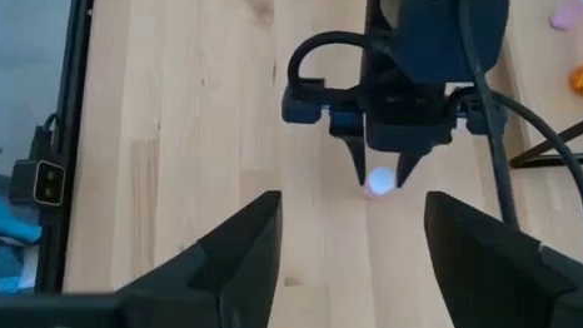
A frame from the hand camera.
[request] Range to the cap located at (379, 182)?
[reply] about 413 mm
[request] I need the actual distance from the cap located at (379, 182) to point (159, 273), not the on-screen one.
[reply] about 365 mm
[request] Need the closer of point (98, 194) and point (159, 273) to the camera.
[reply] point (159, 273)
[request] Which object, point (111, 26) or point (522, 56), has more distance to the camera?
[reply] point (111, 26)
